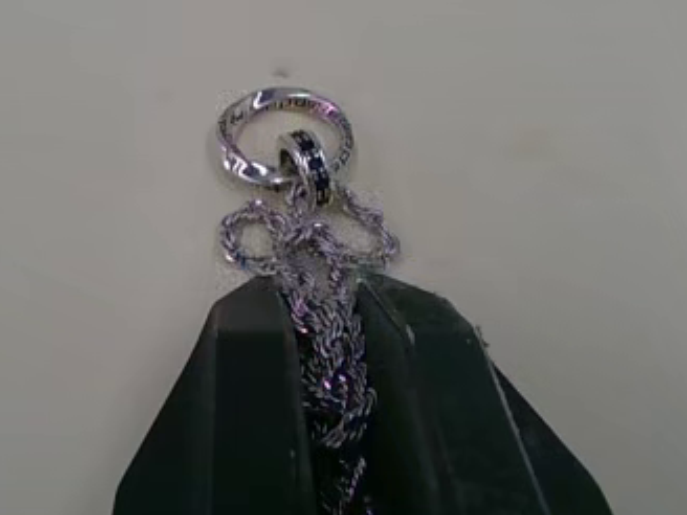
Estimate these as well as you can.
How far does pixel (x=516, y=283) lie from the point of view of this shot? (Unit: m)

Roughly 0.103 m.

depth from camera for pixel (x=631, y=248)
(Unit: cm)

Estimated at 10.7 cm.

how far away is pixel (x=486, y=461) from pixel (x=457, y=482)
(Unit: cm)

Around 0.3 cm, point to point.

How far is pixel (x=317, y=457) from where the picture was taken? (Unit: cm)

Approximately 8.6 cm.

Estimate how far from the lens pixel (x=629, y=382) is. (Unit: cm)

Roughly 9.7 cm from the viewpoint.

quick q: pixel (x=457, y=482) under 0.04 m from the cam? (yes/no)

No.

